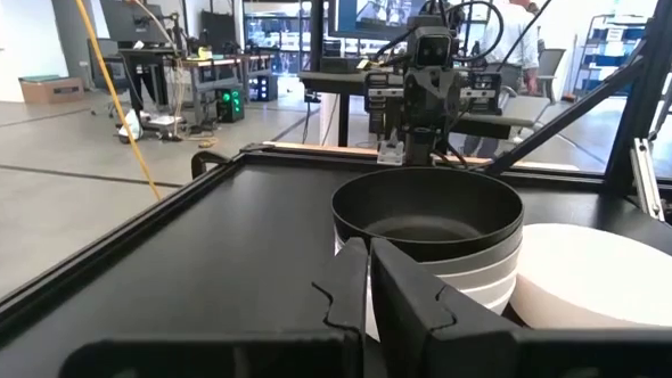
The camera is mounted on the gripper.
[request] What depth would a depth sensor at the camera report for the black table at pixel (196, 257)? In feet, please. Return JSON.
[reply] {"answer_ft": 1.4}
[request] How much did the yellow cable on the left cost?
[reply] I can't tell its price from the photo.
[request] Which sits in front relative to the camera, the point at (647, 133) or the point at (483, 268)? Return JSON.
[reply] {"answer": "point at (483, 268)"}
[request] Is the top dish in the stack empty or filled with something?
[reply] It looks empty.
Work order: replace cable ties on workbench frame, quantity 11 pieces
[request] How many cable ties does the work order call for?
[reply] The work order calls for 11 pieces.
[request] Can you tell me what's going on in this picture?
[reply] A black gripper is in front of a stack of bowls on a dark tabletop, with another robot arm and a workshop-like room with desks and equipment behind it.
